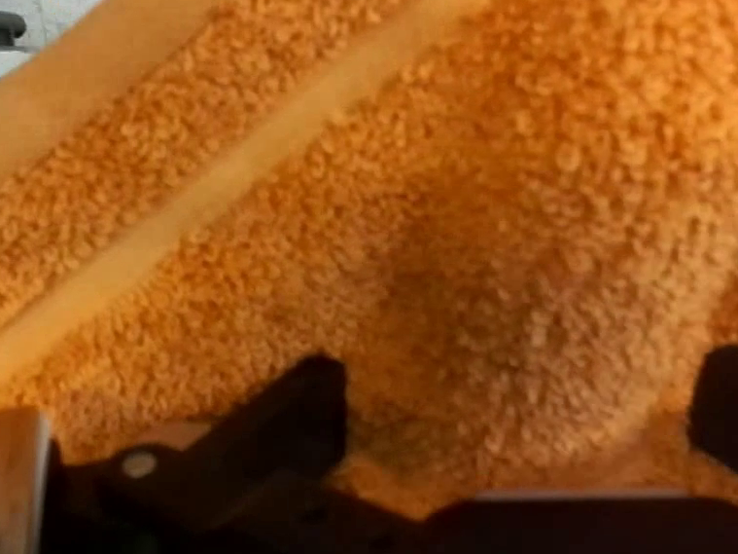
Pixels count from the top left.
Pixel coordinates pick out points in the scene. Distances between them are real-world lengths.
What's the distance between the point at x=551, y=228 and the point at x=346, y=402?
Approximately 1.9 inches.
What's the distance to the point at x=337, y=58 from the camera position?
Depth: 4.6 inches.
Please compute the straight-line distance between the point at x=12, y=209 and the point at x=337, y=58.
Around 2.4 inches, point to point.
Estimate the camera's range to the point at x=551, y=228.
Close to 4.6 inches.
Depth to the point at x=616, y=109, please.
It's about 4.4 inches away.
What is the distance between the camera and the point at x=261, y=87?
That's 4.6 inches.
